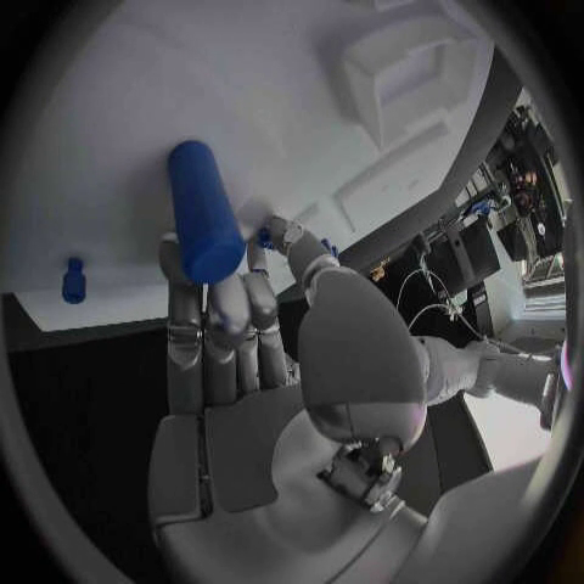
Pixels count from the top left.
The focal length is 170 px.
Give me the depth of point <354, 190>.
The distance from the camera to point <354, 190> comes out to 12.3 cm.
How far is point <354, 163> from me, looking through this camera?
In this image, the depth of point <354, 163> is roughly 10.1 cm.
What's the spatial distance between point <214, 202> and the blue cylinder at <203, 228>?
The segment joining point <214, 202> and the blue cylinder at <203, 228> has a length of 0.7 cm.
How far away from the viewer does point <304, 217> sit?
The camera sees point <304, 217> at a depth of 13.9 cm.
How far back from the lens is the blue cylinder at <203, 228>?
The distance from the camera to the blue cylinder at <203, 228> comes out to 3.4 cm.
Let me know the depth of point <164, 138>.
Point <164, 138> lies at roughly 3.6 cm from the camera.
